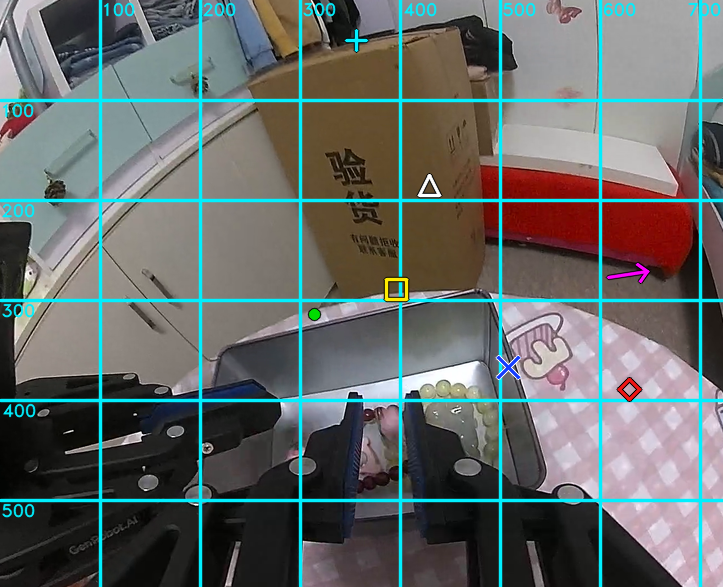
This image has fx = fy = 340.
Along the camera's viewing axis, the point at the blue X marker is 5.0 inches out.
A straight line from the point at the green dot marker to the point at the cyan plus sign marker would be 48.5 inches long.
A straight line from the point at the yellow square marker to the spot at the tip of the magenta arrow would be 37.8 inches long.
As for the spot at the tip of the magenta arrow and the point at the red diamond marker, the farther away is the spot at the tip of the magenta arrow.
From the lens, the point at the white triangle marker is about 28.3 inches away.
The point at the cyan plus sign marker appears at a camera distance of 40.3 inches.
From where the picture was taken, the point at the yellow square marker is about 41.5 inches away.
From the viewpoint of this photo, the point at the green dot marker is 10.5 inches away.
